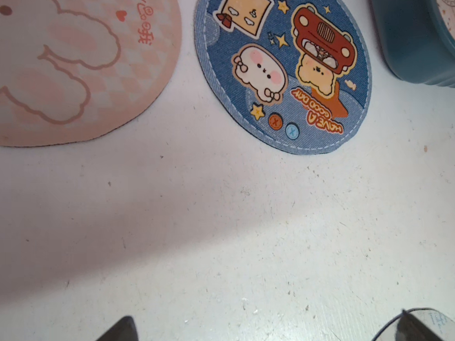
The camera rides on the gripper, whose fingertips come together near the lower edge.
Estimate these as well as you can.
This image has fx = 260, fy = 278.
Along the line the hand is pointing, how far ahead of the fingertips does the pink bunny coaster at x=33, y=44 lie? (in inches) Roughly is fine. 5
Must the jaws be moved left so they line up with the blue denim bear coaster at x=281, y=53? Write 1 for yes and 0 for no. 0
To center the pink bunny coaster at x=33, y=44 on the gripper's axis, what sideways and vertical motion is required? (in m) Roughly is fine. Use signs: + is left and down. [0.14, -0.09]
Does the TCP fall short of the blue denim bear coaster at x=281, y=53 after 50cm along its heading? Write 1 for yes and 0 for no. 0
